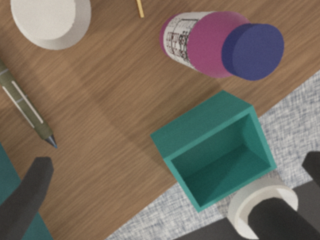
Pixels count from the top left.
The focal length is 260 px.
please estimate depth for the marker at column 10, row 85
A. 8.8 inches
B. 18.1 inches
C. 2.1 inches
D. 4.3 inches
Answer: A
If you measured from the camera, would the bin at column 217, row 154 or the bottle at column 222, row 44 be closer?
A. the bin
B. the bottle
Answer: B
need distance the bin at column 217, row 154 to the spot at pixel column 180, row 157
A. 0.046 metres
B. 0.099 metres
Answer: A
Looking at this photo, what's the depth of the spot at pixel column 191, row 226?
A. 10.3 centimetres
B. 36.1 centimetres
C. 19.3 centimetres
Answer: B
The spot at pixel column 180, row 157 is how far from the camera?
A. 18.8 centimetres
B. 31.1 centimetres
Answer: B
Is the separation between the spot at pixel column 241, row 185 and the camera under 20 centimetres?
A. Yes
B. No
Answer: B
